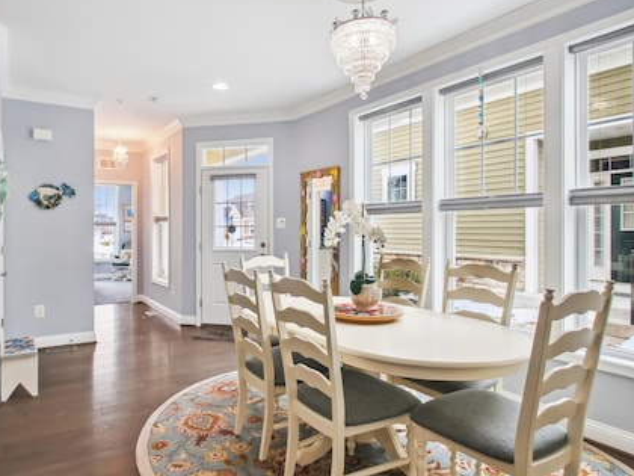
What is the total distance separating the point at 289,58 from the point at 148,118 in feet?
8.47

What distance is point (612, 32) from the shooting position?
2.78 m

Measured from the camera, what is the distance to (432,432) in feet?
5.73

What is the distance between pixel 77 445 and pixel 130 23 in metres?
2.76

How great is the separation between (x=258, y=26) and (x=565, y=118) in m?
2.09

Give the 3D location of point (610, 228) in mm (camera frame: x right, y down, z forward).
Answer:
(1759, -49, 2874)

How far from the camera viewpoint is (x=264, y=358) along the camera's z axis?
2248 mm

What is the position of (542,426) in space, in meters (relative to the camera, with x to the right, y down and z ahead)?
(0.76, 0.65, 1.57)

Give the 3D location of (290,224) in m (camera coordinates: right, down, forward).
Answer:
(-0.34, -0.16, 5.26)

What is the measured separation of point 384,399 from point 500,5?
8.55 feet

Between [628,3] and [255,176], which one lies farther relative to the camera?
[255,176]

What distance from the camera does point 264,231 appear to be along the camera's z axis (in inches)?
216

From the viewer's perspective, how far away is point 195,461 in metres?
2.23

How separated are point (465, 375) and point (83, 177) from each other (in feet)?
14.3

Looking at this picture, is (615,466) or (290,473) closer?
(290,473)

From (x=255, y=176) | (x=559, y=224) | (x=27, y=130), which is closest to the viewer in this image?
(x=559, y=224)

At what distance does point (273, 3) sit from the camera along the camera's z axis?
9.28ft

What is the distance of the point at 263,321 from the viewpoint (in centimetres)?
218

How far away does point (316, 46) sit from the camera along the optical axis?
3525mm

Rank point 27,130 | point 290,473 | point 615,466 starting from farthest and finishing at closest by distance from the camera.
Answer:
point 27,130 > point 615,466 > point 290,473

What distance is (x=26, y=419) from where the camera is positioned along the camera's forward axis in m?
2.67

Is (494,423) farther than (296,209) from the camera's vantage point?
No

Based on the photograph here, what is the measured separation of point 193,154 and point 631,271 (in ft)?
15.2
